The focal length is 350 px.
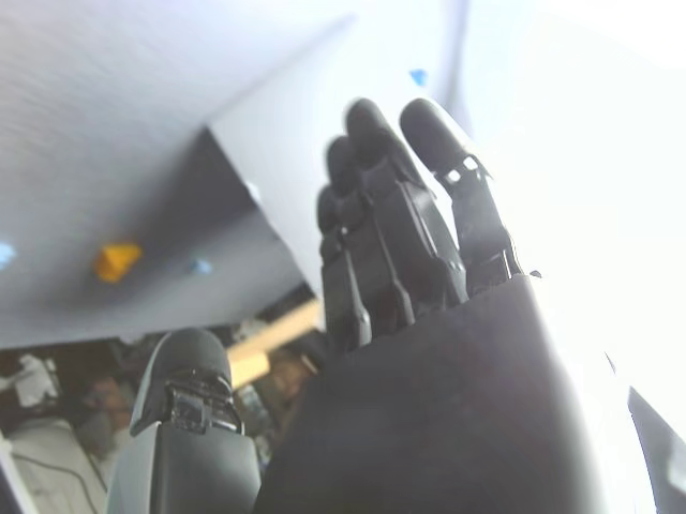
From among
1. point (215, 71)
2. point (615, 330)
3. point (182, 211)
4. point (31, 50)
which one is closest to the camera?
point (31, 50)

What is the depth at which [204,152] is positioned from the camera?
0.989 feet

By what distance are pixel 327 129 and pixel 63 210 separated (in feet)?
0.691

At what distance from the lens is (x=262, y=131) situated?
0.265m

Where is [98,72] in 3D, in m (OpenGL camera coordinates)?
(-0.152, 0.114, -0.194)

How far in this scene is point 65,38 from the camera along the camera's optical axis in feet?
0.557

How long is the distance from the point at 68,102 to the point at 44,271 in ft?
0.624

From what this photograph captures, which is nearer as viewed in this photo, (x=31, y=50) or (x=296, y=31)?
(x=31, y=50)

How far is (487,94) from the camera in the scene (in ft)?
1.359

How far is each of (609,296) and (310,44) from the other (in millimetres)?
499

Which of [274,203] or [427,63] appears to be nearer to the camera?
[274,203]

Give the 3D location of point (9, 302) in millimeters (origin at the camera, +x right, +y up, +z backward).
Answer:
(-331, -27, -317)

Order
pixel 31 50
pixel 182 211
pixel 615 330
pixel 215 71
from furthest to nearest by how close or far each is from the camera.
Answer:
pixel 615 330 → pixel 182 211 → pixel 215 71 → pixel 31 50

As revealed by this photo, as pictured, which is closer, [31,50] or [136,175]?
[31,50]

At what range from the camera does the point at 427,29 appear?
328mm

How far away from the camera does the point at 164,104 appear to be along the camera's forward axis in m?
0.238

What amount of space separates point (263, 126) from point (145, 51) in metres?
0.084

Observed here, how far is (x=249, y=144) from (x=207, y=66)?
55mm

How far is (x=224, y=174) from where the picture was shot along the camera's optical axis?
1.130 feet

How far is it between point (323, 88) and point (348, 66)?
2.5 centimetres

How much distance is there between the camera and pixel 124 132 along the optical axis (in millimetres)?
239

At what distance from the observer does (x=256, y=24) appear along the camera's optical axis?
0.744 ft

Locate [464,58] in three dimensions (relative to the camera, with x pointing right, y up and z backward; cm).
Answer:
(11.0, 24.4, -39.6)
